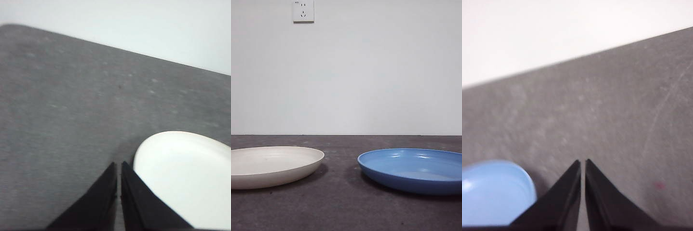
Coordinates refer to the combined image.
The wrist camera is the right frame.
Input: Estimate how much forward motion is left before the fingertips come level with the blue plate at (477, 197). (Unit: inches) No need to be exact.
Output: 5 inches
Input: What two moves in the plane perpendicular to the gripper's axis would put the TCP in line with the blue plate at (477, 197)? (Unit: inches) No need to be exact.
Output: 6 inches to the left / 6 inches down
